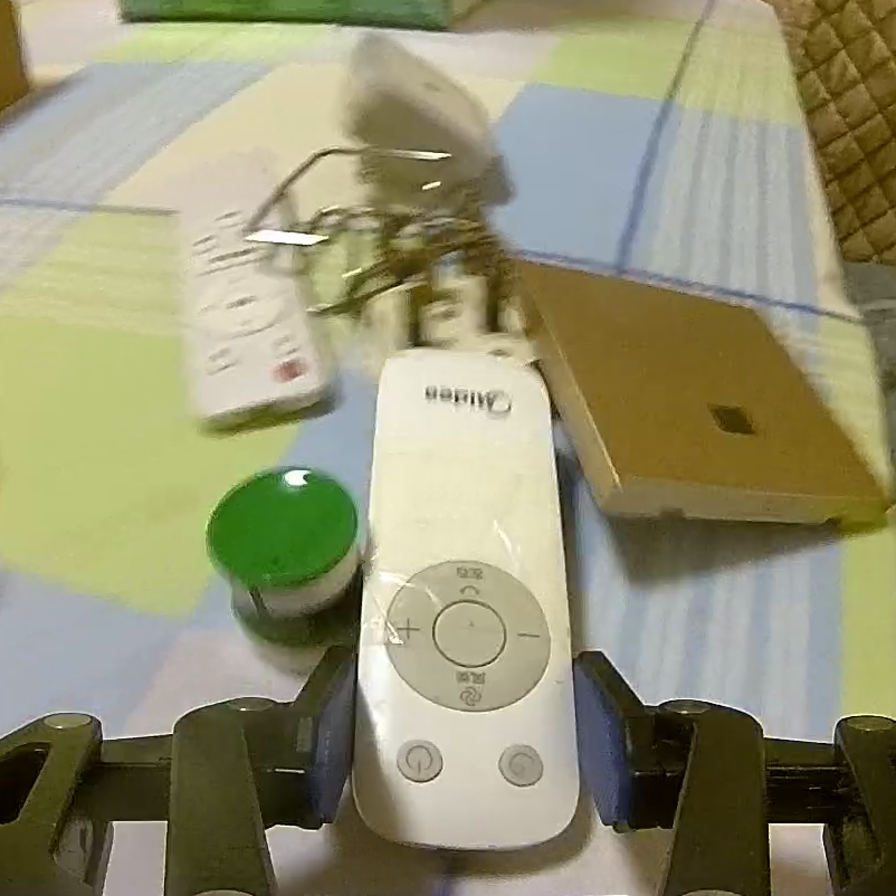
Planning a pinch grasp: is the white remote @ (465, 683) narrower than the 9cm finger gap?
yes
